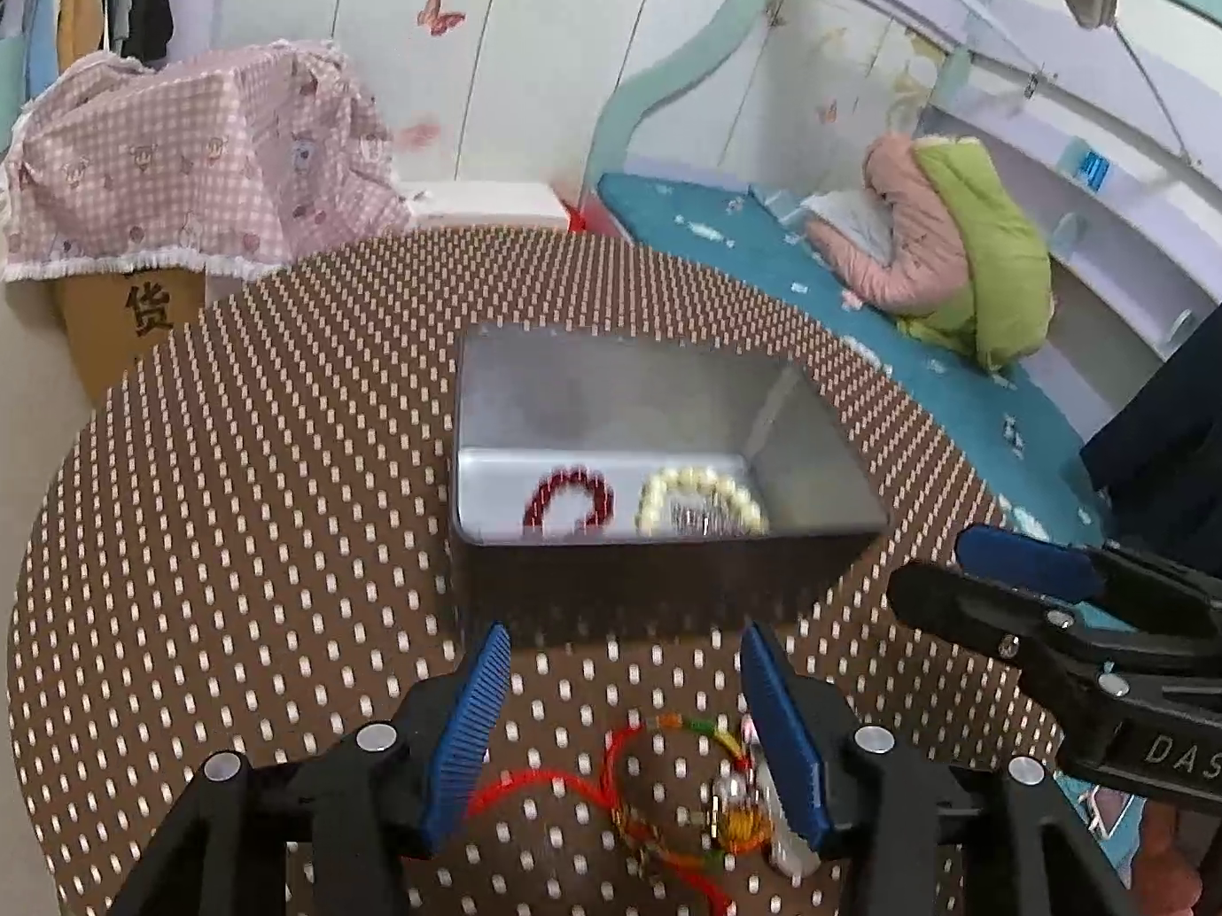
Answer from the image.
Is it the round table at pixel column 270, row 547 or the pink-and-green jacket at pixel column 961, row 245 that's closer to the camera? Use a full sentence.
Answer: Between the round table at pixel column 270, row 547 and the pink-and-green jacket at pixel column 961, row 245, the one closer to the camera is the round table.
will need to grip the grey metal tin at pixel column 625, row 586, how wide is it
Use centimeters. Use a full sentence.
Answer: To fit around the grey metal tin at pixel column 625, row 586, the fingers should spread 12 centimeters.
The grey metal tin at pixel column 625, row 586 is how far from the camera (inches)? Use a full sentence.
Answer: The distance from the camera to the grey metal tin at pixel column 625, row 586 is 6 inches.
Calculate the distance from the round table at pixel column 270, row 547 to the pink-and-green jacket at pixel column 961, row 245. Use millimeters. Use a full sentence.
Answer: The 3D distance between the round table at pixel column 270, row 547 and the pink-and-green jacket at pixel column 961, row 245 comes to 1413 millimeters.
